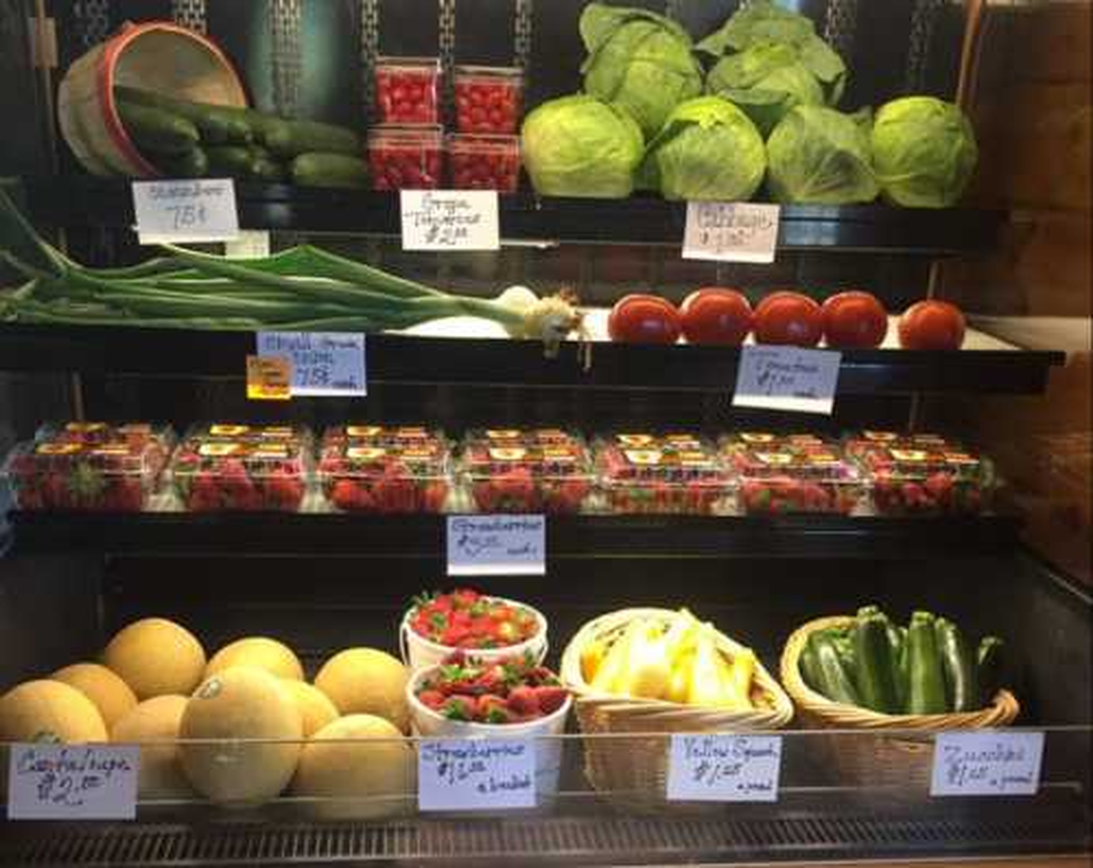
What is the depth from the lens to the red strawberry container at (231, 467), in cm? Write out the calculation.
Opposite edges: (170, 468), (309, 466)
True span across the line of sight ~ 24.4 cm
Span in the image = sqrt((309 - 170)**2 + (468 - 466)**2) = 139 px
Focal length ~ 1030 px
Distance = focal length * true span / span in the image = 1030 * 24.4 / 139 = 180.8 cm
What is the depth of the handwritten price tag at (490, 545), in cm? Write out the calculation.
Opposite edges: (445, 545), (546, 545)
True span across the line of sight ~ 17.6 cm
Span in the image = 546 - 445 = 101 px
Distance = focal length * true span / span in the image = 1030 * 17.6 / 101 = 179.5 cm
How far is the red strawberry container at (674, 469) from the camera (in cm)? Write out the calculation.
Opposite edges: (597, 474), (733, 477)
True span across the line of sight ~ 24.8 cm
Span in the image = sqrt((733 - 597)**2 + (477 - 474)**2) = 136 px
Distance = focal length * true span / span in the image = 1030 * 24.8 / 136 = 187.8 cm
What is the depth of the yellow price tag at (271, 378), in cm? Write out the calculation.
Opposite edges: (245, 378), (291, 378)
True span across the line of sight ~ 7.4 cm
Span in the image = 291 - 245 = 46 px
Distance = focal length * true span / span in the image = 1030 * 7.4 / 46 = 165.7 cm
